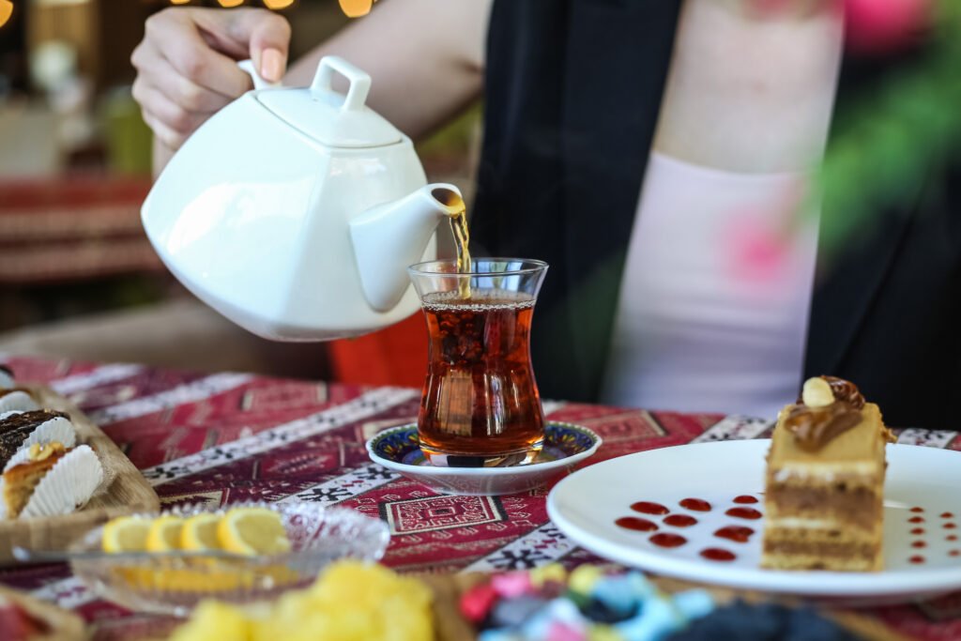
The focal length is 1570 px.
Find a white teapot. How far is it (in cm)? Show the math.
Location: (297, 212)
Opposite edges: (145, 204), (453, 212)
Span in the image = sqrt((453 - 145)^2 + (212 - 204)^2) = 308 px
Actual span ≈ 16.7 cm
Depth = focal length * actual span / span in the image = 1570 * 16.7 / 308 = 85.1 cm
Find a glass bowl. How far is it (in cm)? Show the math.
Location: (222, 568)
Opposite edges: (83, 583), (389, 533)
Span in the image = sqrt((389 - 83)^2 + (583 - 533)^2) = 310 px
Actual span ≈ 12.6 cm
Depth = focal length * actual span / span in the image = 1570 * 12.6 / 310 = 63.8 cm
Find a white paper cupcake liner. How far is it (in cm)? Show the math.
Location: (67, 484)
Opposite edges: (21, 517), (98, 458)
Span in the image = sqrt((98 - 21)^2 + (517 - 458)^2) = 97 px
Actual span ≈ 4.6 cm
Depth = focal length * actual span / span in the image = 1570 * 4.6 / 97 = 74.5 cm
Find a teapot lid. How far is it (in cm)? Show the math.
Location: (332, 110)
Opposite edges: (255, 92), (400, 132)
Span in the image = sqrt((400 - 255)^2 + (132 - 92)^2) = 150 px
Actual span ≈ 8.3 cm
Depth = focal length * actual span / span in the image = 1570 * 8.3 / 150 = 86.9 cm
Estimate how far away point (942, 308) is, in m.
1.111
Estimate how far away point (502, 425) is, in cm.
79.8
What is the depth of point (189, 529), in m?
0.665
